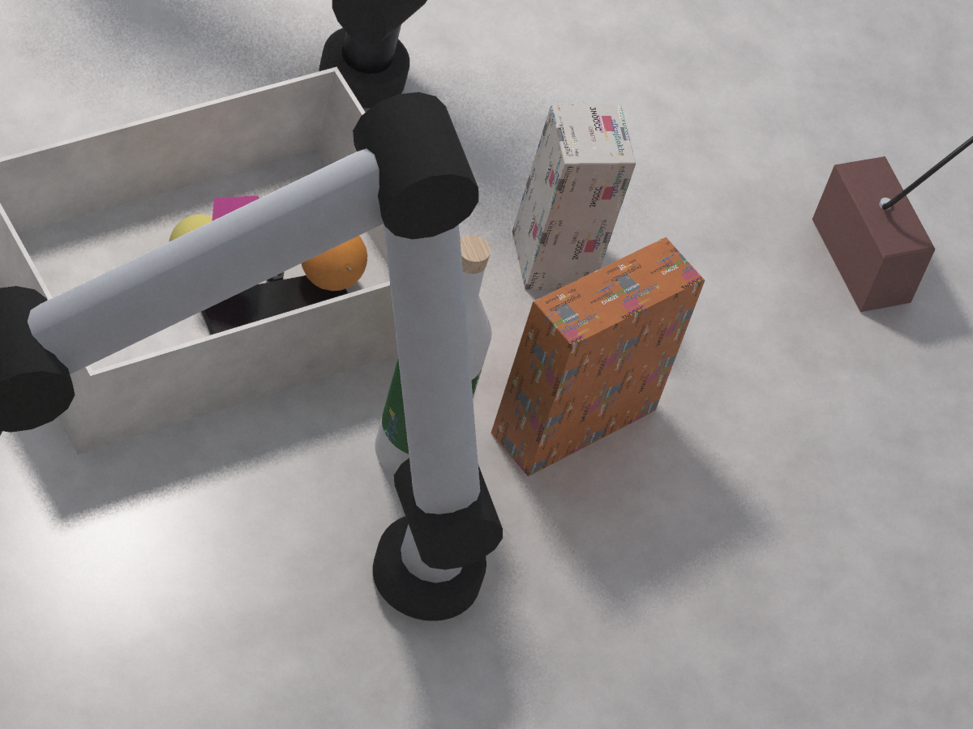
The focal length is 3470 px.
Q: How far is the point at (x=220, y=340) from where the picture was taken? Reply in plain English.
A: Maybe 3.15 metres.
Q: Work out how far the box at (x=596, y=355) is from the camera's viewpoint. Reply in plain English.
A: Looks like 3.15 metres.
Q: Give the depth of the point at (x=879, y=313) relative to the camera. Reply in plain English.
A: Roughly 3.47 metres from the viewpoint.
